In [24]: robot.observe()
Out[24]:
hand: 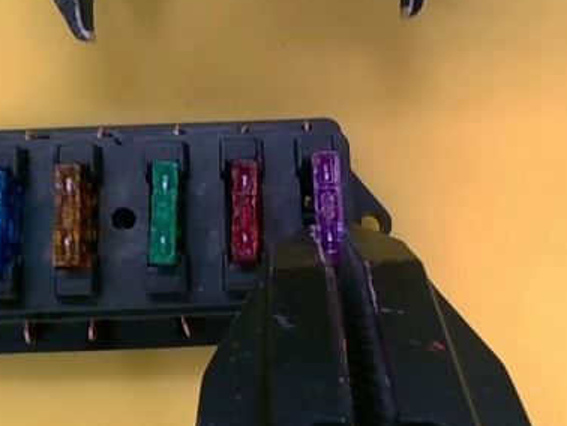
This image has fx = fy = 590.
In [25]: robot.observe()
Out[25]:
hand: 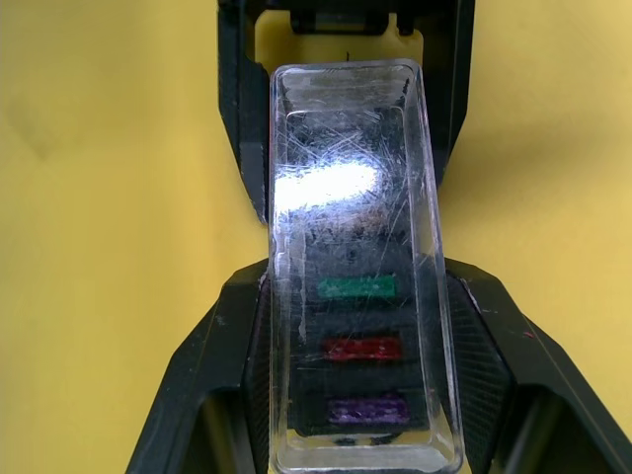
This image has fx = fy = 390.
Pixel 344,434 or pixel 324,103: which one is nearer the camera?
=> Pixel 344,434
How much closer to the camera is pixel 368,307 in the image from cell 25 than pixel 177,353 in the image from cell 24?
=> 4.8 cm
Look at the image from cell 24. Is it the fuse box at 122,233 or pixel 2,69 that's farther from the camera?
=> Pixel 2,69
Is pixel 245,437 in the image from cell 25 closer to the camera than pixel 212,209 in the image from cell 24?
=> Yep
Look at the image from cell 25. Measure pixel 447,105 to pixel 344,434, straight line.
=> 10.0 cm
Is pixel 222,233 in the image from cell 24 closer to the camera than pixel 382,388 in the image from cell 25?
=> Nope
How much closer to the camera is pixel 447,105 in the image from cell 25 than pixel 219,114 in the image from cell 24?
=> 2.7 cm
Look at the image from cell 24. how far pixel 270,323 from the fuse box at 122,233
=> 5.9 cm
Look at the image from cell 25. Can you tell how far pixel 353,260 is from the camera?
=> 9.2 cm
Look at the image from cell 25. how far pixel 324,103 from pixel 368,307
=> 5.5 cm
